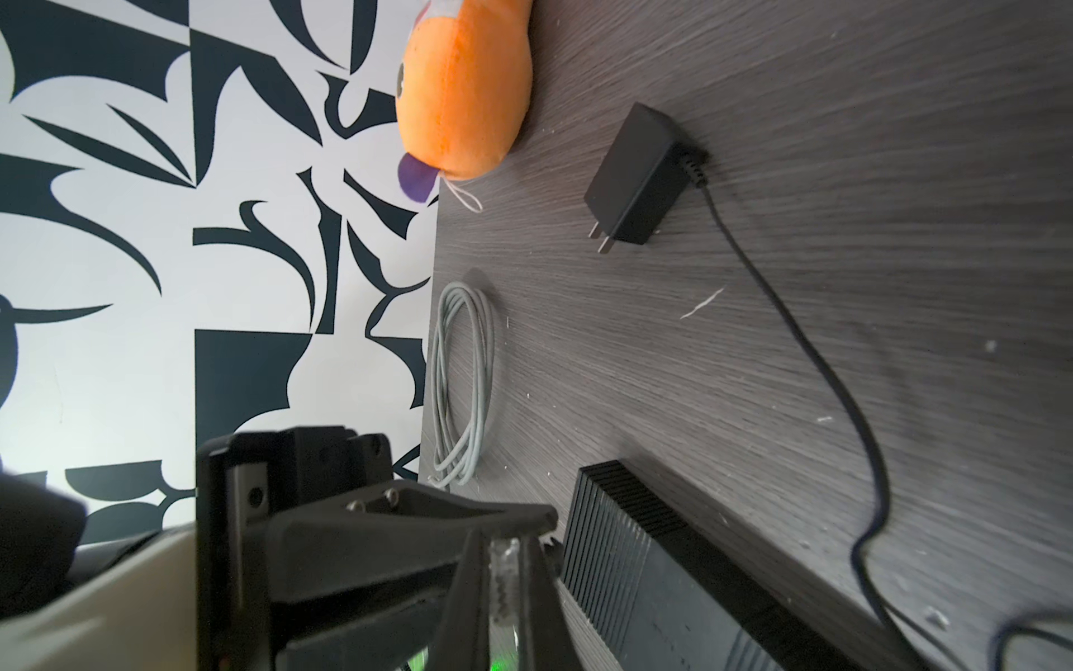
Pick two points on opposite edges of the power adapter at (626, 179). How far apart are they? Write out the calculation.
Physical size ≈ 4.0 cm
Edges: (602, 161), (668, 210)
Apparent size = √((668 - 602)² + (210 - 161)²) = 82 px
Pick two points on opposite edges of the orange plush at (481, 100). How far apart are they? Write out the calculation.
Physical size ≈ 9.8 cm
Edges: (396, 100), (528, 100)
Apparent size = 528 - 396 = 132 px
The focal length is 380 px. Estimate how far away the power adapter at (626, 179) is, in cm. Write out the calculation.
Depth = focal length × physical size / apparent size = 380 × 4.0 / 82 = 18.5 cm
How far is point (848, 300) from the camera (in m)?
0.124
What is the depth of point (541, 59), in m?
0.297
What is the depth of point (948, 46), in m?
0.106
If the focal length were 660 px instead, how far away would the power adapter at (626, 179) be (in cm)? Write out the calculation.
Depth = focal length × physical size / apparent size = 660 × 4.0 / 82 = 32.2 cm
